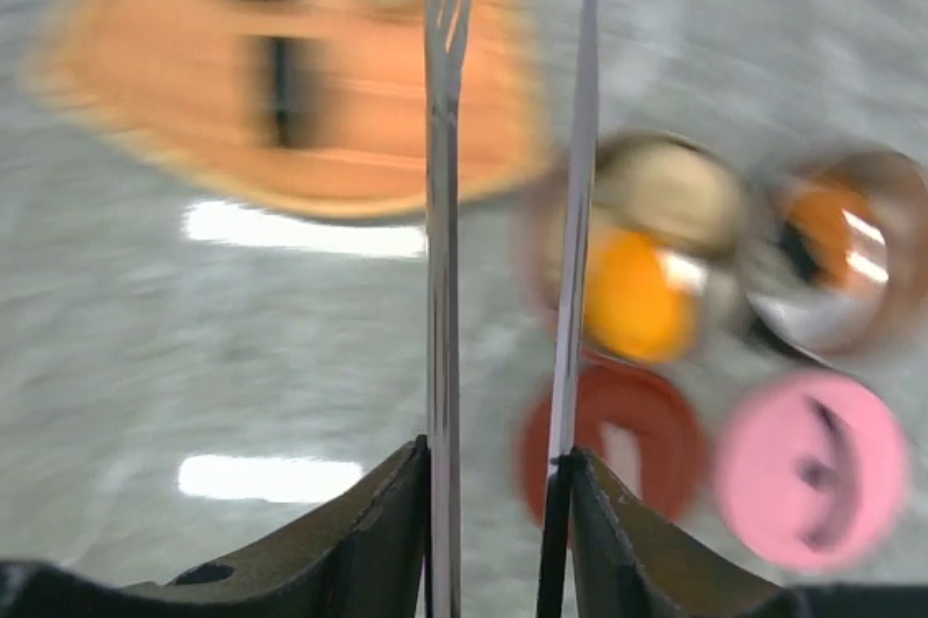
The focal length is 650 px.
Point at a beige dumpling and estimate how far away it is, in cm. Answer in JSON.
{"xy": [681, 195], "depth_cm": 29.6}
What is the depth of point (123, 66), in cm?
30.5
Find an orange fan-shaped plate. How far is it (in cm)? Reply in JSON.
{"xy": [159, 58], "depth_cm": 31.2}
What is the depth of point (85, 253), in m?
0.335
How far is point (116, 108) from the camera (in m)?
0.303
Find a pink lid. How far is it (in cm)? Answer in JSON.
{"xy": [813, 460], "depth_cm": 39.5}
